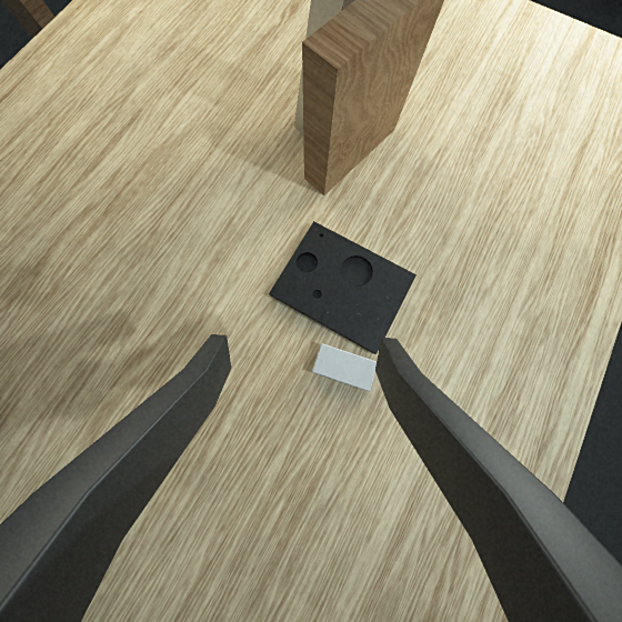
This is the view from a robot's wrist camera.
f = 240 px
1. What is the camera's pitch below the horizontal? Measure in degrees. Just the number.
79
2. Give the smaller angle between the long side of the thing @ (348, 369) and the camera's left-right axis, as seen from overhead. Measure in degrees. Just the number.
18
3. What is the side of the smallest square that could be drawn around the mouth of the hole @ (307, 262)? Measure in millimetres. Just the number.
23
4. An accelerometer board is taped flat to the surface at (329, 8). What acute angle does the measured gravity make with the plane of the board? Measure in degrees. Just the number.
0
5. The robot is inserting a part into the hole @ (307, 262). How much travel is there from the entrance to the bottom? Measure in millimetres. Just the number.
8
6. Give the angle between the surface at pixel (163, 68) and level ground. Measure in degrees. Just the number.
0
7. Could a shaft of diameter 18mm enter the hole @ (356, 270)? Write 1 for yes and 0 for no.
1
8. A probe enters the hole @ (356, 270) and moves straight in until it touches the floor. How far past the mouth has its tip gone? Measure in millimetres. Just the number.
5
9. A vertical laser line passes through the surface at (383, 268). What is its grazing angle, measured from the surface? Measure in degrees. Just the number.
90
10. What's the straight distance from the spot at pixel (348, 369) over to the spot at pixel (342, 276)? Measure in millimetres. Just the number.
99
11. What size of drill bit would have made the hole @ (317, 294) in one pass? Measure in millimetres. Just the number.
10
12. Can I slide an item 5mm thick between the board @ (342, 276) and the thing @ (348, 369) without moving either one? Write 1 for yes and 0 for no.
1
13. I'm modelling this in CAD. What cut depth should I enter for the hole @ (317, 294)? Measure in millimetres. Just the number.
5
